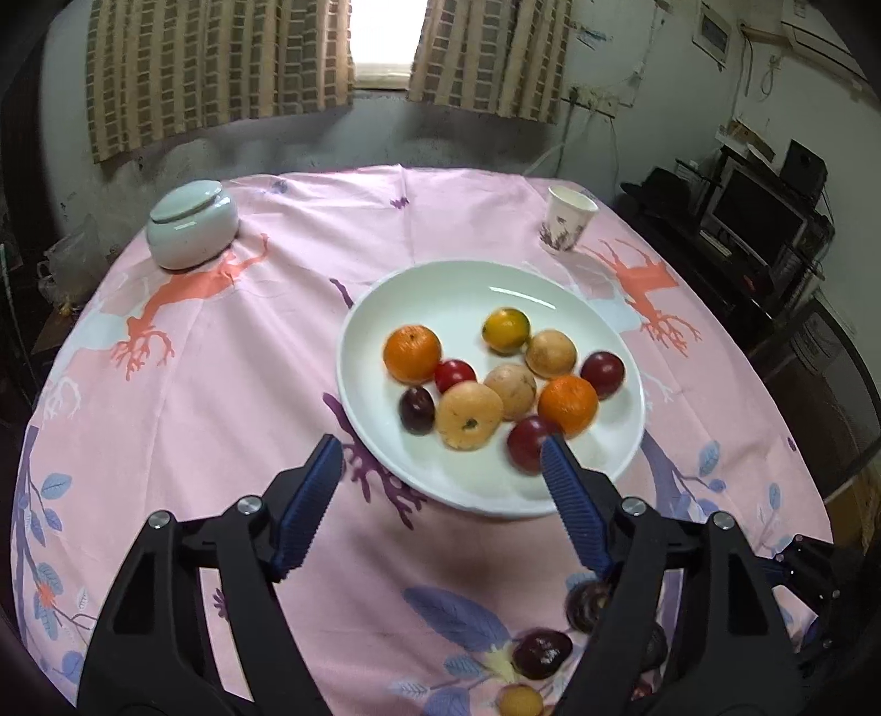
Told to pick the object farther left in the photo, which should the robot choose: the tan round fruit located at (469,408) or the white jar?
The white jar

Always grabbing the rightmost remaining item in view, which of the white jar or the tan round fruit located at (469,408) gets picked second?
The white jar

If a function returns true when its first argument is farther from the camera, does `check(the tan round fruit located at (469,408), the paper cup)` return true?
No

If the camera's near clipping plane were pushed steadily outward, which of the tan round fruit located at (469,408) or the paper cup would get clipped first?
The tan round fruit

